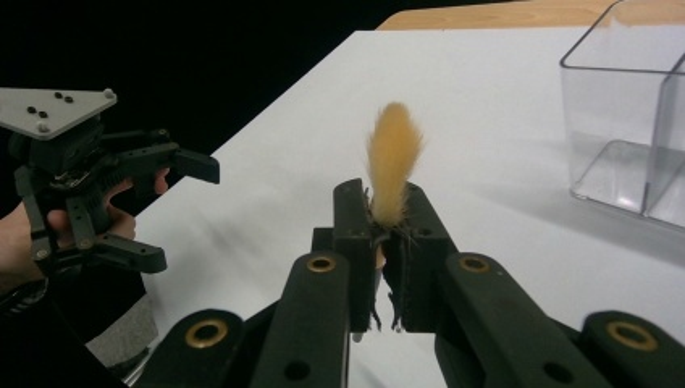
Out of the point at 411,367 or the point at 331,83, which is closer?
the point at 411,367

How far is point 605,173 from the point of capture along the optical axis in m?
0.20

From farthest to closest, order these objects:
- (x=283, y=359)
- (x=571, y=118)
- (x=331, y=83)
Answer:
(x=331, y=83)
(x=571, y=118)
(x=283, y=359)

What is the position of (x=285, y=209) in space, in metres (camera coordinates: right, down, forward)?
(-0.060, 0.017, 0.373)

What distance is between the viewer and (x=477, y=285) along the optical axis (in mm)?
66

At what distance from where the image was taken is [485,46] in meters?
0.41

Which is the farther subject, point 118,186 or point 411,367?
point 118,186

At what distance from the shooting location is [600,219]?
219mm

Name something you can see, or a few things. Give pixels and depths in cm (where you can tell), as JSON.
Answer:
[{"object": "pale orange tuft", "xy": [393, 162], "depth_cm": 8.4}, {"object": "clear organizer", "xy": [630, 122]}]

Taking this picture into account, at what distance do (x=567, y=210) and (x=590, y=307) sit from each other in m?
0.07

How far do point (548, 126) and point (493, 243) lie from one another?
0.389 ft

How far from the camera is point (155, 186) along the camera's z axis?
320 mm

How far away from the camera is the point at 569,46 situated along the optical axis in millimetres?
342

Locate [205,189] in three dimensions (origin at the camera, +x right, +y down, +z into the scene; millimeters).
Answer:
(-185, -5, 477)

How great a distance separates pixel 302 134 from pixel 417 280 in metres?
0.40

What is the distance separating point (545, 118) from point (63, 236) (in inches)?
14.82

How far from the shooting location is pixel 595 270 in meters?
0.20

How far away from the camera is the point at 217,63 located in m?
1.01
